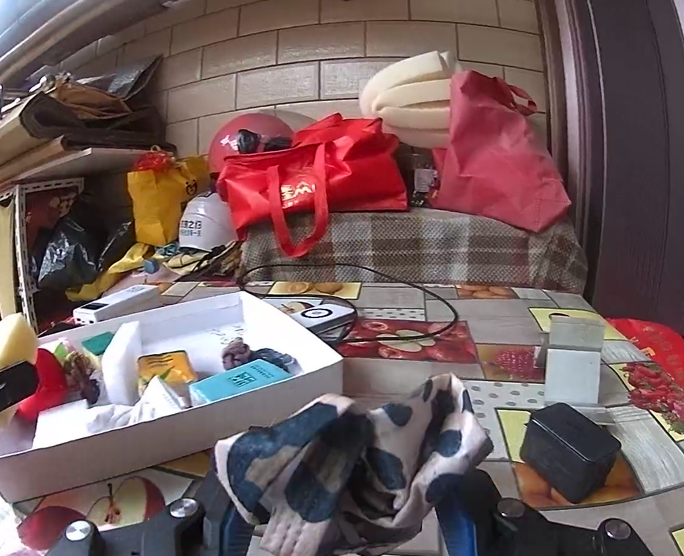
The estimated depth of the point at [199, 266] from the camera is 873 millimeters.
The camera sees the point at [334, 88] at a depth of 1028 millimeters.
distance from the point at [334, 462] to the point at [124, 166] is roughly 1317 millimeters
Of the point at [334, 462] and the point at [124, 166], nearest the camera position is the point at [334, 462].
